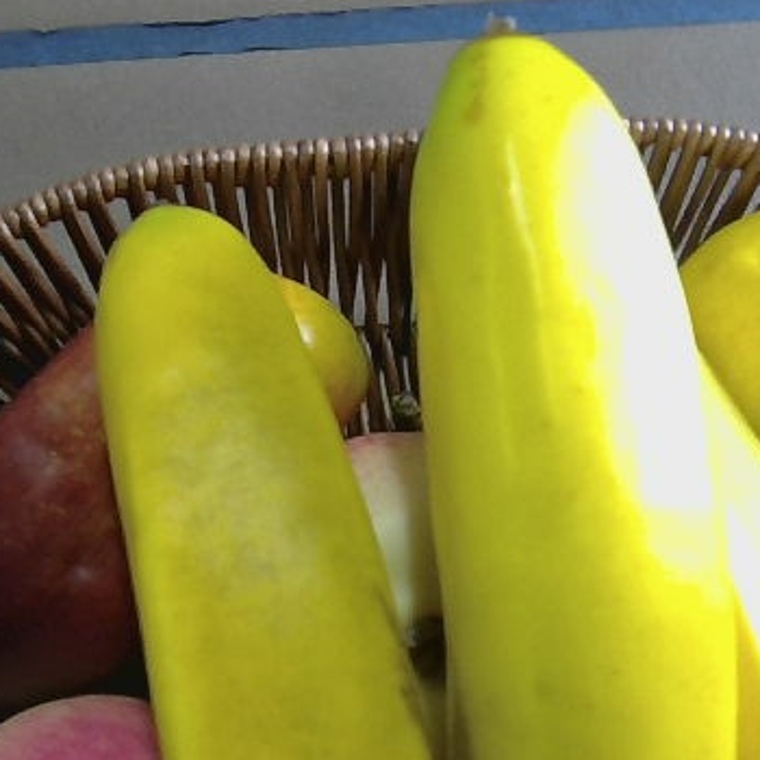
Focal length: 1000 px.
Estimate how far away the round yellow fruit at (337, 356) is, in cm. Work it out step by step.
Real span ≈ 2.7 cm
Endpoints: (308, 287), (359, 405)
Apparent span = √((359 − 308)² + (405 − 287)²) = 129 px
Distance = focal length × real span / apparent span = 1000 × 2.7 / 129 = 20.9 cm
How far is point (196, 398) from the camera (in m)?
0.153
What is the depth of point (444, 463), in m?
0.150
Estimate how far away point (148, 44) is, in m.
0.268
